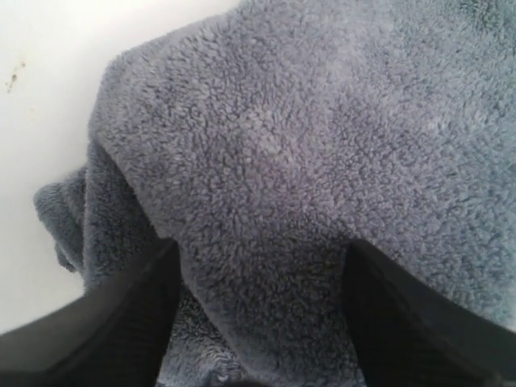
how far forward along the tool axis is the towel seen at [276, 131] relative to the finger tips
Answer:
0.030 m
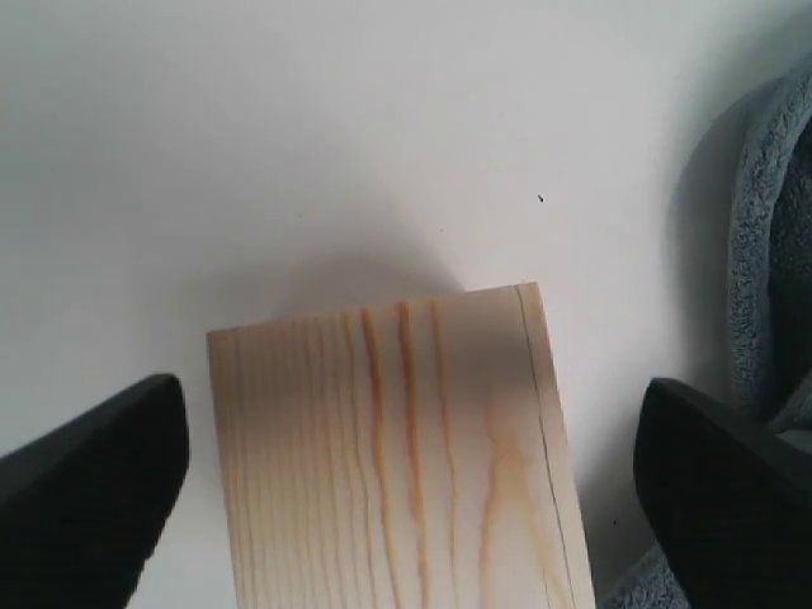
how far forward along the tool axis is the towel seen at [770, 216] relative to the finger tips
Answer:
0.105 m
